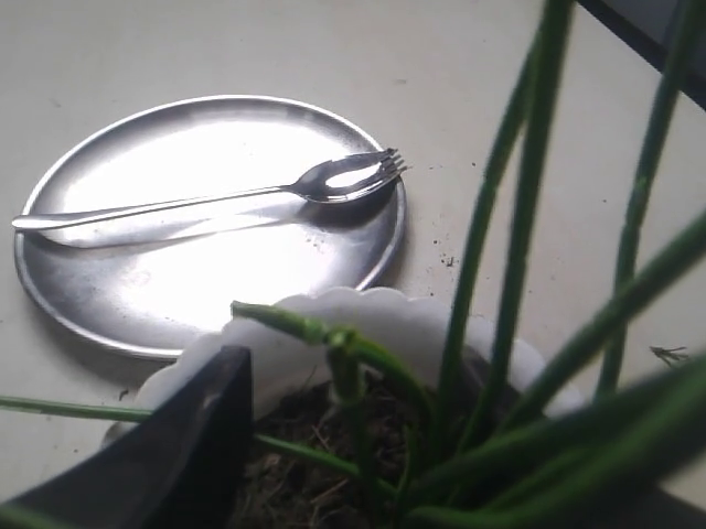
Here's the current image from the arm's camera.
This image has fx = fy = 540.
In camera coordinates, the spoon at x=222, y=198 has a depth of 327 mm.
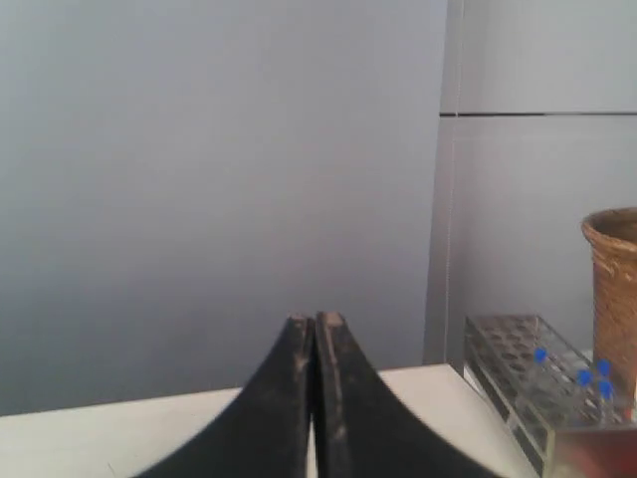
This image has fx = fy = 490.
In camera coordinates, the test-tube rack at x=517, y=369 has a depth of 663 mm.
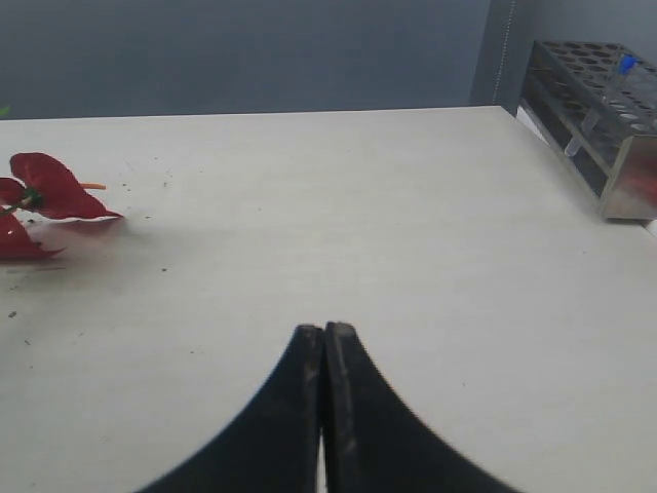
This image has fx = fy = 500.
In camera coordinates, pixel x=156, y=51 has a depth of 815 mm.
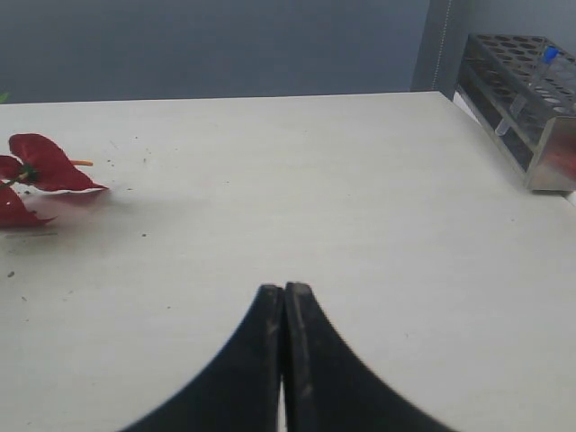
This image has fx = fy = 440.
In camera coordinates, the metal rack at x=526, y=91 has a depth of 533 mm.
